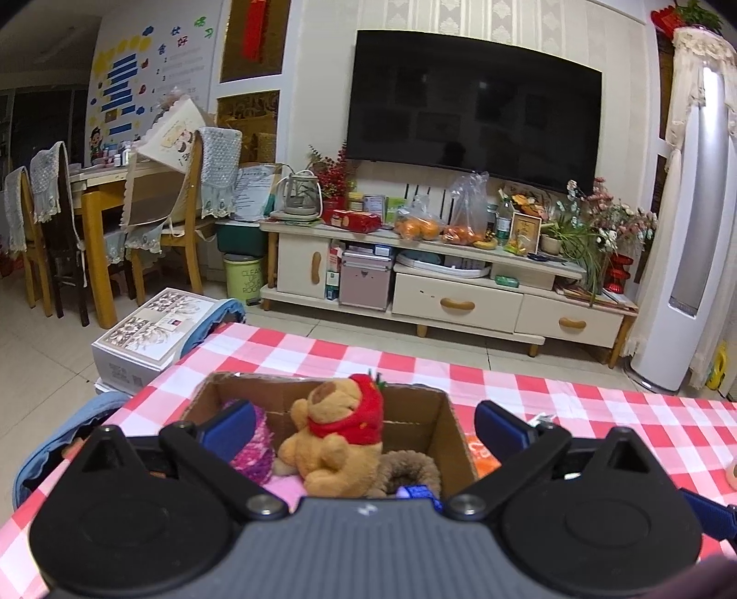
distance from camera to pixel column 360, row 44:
119 cm
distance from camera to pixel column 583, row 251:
127 cm
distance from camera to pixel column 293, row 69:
133 cm
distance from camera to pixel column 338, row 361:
49 cm
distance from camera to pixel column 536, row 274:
128 cm
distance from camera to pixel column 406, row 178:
147 cm
